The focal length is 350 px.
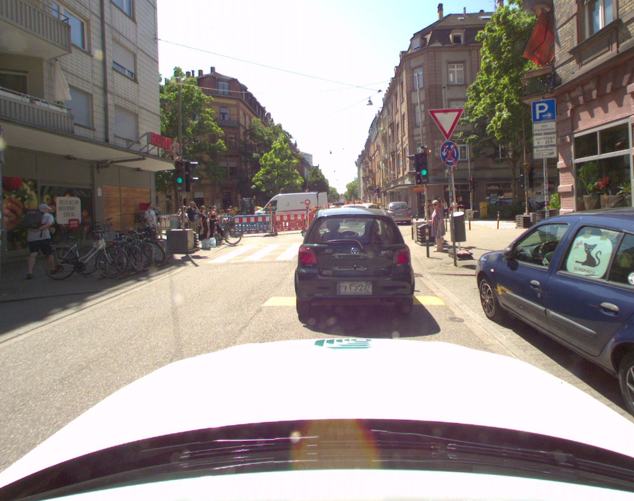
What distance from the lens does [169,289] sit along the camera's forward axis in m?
7.31

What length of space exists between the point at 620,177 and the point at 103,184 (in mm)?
17068

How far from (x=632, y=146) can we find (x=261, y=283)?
342 inches

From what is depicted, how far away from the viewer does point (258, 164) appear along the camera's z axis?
4823 centimetres

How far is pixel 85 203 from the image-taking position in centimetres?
1369

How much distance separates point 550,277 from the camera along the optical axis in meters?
3.18

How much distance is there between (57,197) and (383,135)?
48058mm

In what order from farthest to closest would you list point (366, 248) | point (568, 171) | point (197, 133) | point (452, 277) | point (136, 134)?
1. point (197, 133)
2. point (136, 134)
3. point (568, 171)
4. point (452, 277)
5. point (366, 248)

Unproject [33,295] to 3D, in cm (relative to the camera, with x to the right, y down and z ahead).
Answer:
(-534, 80, 717)

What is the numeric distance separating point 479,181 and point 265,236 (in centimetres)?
2118

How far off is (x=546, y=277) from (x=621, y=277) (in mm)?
803

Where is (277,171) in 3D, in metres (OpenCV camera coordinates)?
(-4.48, -9.03, 40.12)

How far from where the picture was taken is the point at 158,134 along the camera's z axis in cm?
1785

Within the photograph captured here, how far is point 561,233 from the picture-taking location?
3.18m

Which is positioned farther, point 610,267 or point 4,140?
point 4,140

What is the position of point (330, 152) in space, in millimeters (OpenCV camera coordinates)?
(2017, -13813, 48829)

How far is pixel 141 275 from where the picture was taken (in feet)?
29.5

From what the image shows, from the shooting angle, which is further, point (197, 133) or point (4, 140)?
point (197, 133)

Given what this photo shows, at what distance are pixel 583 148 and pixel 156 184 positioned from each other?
60.6 ft

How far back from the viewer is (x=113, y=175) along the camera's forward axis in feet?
50.0

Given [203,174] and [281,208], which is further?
[203,174]

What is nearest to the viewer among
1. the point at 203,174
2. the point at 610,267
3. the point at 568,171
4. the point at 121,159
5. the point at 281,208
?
the point at 610,267

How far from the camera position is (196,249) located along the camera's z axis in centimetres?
1342
